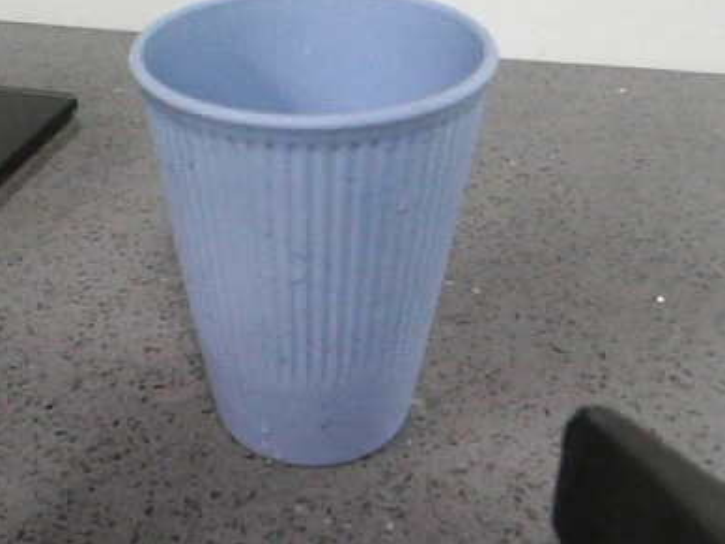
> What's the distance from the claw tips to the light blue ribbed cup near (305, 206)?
Approximately 6.9 cm
